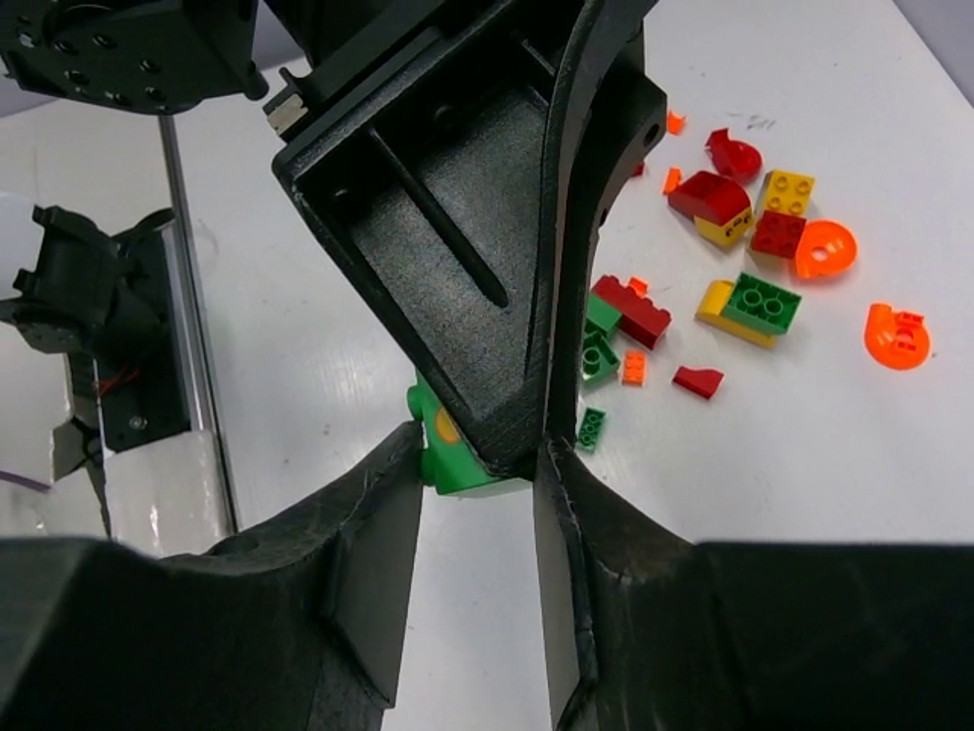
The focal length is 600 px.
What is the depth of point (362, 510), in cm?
9.1
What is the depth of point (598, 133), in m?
0.17
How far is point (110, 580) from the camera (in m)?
0.03
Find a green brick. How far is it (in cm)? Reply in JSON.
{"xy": [589, 430], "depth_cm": 45.5}
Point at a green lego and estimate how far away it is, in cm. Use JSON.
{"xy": [758, 305], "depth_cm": 44.5}
